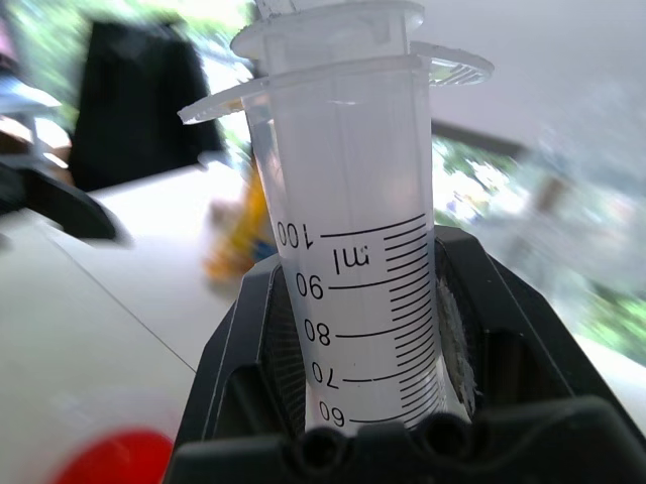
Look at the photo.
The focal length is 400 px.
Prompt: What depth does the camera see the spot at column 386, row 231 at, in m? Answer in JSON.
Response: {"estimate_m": 0.074}

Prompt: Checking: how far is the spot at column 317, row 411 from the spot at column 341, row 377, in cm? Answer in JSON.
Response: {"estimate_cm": 1.3}

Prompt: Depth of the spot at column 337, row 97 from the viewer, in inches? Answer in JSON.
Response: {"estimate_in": 2.6}

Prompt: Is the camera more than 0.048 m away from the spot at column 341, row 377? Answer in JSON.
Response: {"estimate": true}

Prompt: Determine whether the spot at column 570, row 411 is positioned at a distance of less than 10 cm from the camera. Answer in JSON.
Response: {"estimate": true}

